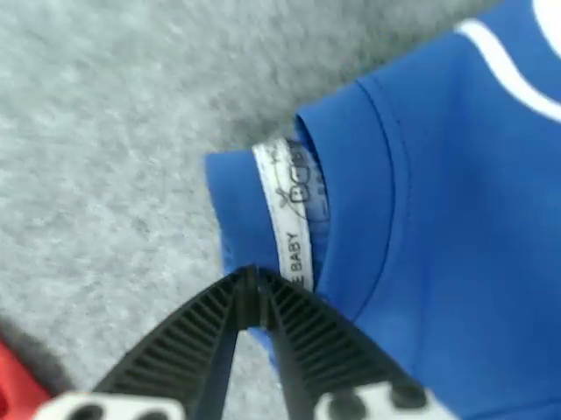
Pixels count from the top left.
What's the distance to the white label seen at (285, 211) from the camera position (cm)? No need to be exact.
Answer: Roughly 13 cm
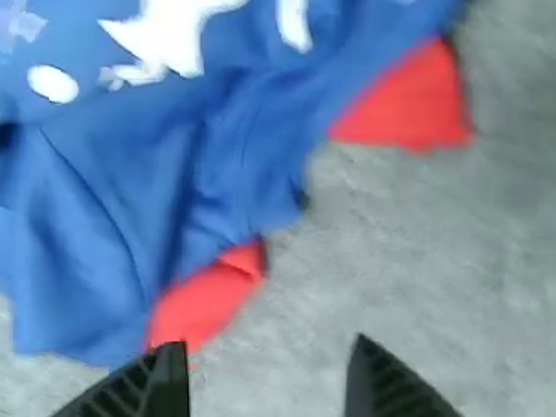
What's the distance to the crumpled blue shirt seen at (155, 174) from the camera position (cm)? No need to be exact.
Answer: Roughly 24 cm
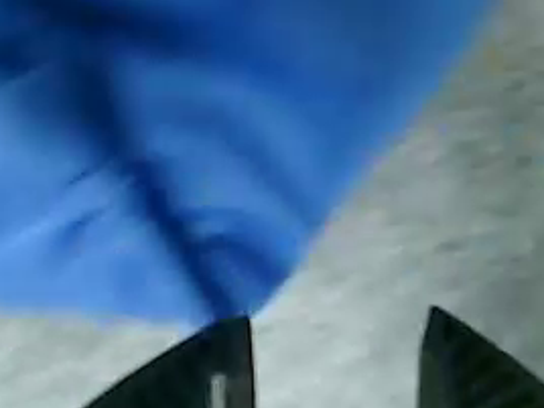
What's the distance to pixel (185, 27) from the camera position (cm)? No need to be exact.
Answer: Roughly 16 cm
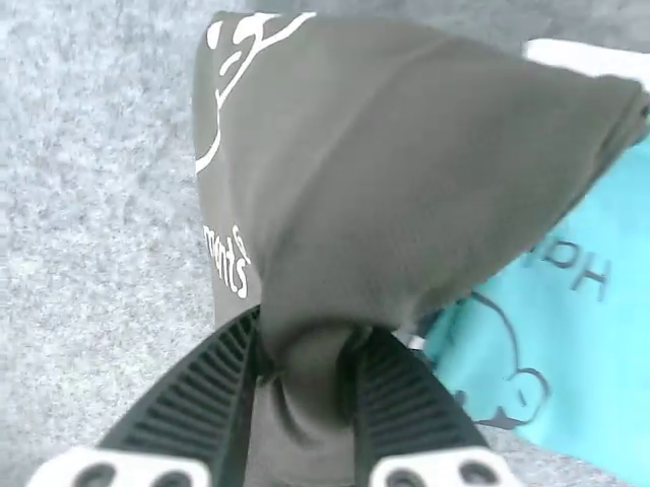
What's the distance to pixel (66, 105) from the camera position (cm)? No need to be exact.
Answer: Roughly 22 cm
